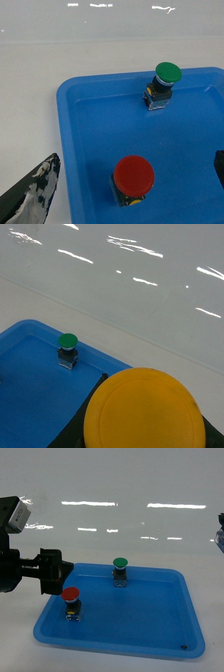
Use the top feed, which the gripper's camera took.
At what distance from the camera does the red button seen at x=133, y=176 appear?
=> Around 17.5 cm
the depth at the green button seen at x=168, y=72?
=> Around 26.6 cm
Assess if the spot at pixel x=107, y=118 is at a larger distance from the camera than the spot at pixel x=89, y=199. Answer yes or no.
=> Yes
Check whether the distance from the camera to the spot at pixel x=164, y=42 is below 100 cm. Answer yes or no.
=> Yes
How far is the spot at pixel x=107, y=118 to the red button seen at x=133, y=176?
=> Around 13.7 cm
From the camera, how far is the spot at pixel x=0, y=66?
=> Around 34.4 cm
